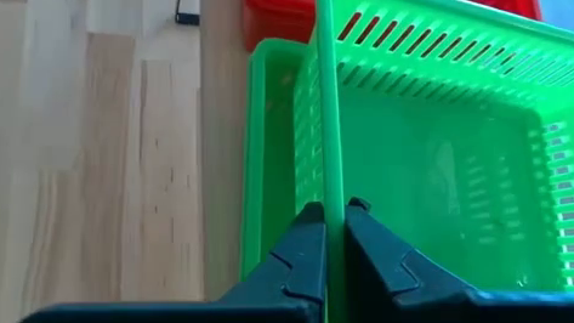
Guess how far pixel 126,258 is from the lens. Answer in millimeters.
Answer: 314
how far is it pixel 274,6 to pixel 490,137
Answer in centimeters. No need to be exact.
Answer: 12
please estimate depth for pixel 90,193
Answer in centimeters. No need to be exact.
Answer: 31
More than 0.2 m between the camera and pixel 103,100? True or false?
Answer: True.
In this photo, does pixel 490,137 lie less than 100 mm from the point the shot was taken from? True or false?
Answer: False.
